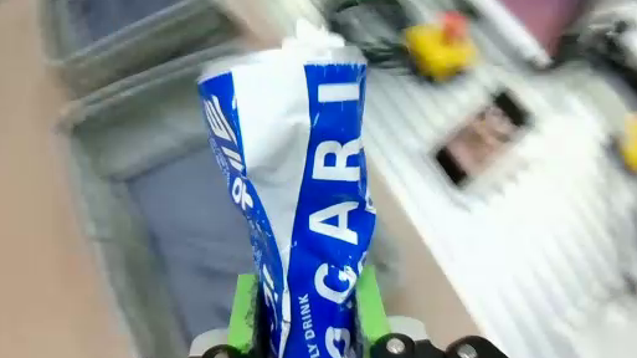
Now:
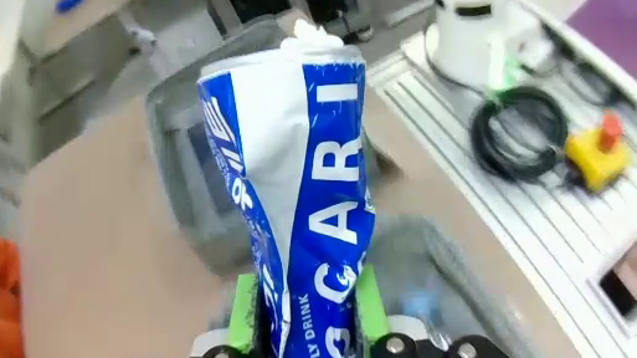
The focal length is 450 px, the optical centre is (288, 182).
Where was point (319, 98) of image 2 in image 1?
moved
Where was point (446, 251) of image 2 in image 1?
hidden
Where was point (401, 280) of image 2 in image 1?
hidden
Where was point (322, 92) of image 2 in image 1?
moved
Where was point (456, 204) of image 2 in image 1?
hidden
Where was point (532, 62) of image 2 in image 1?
out of view
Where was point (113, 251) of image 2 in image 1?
out of view
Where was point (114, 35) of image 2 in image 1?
out of view
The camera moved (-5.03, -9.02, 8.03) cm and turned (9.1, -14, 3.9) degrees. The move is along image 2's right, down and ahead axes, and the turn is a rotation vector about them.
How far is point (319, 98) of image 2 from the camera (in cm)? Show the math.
In image 1: it moved, so can't triangulate
Estimated depth ≈ 11.1 cm
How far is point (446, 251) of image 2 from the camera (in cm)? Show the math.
In image 1: hidden, so can't triangulate
Estimated depth ≈ 36.5 cm
